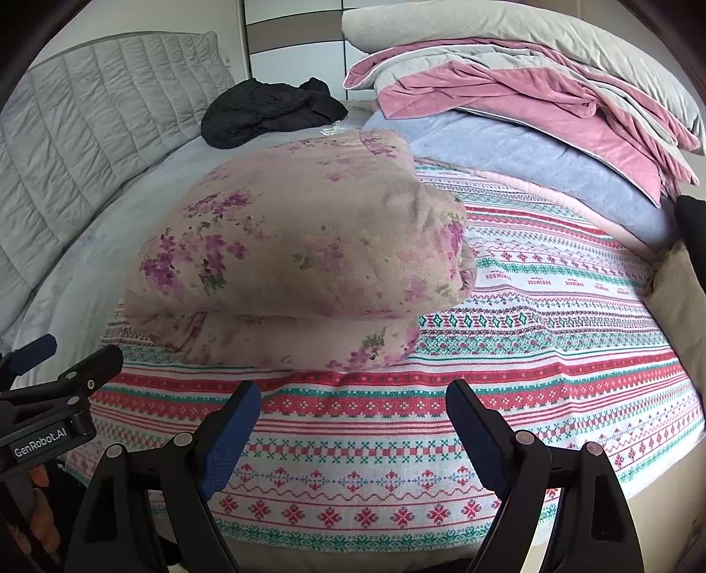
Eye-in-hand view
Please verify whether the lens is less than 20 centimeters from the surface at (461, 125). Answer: No.
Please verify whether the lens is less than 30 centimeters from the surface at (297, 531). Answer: Yes.
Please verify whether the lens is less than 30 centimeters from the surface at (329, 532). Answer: Yes.
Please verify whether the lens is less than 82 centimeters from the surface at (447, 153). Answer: Yes.
